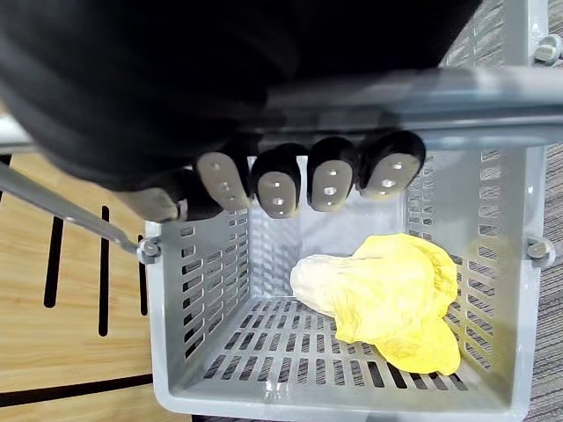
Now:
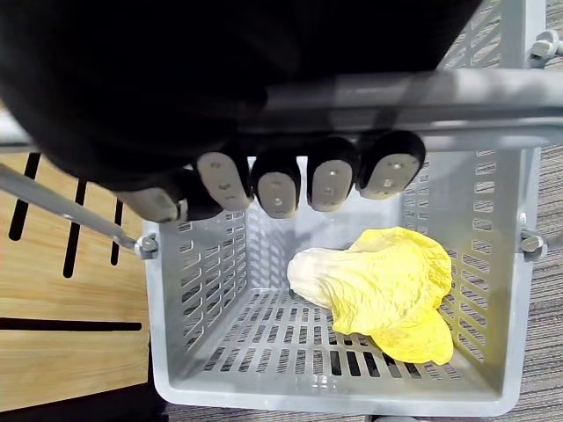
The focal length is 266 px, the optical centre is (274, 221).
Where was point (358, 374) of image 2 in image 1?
[362, 384]
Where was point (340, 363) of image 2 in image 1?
[344, 373]
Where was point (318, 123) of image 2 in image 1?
on the gripper
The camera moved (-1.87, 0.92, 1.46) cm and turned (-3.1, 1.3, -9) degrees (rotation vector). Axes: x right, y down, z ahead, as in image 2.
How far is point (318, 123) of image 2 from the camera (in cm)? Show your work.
Same point in image 1: it moves with the camera, so can't triangulate
Depth by eye ≈ 7.0 cm
